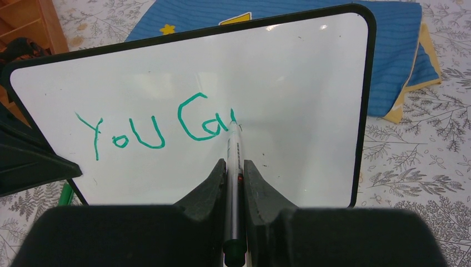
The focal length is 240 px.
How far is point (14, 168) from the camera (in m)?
0.223
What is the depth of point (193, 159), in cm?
23.6
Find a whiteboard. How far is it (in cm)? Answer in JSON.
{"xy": [277, 70], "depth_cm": 18.4}
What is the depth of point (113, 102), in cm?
20.6
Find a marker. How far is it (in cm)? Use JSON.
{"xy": [234, 246], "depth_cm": 8.6}
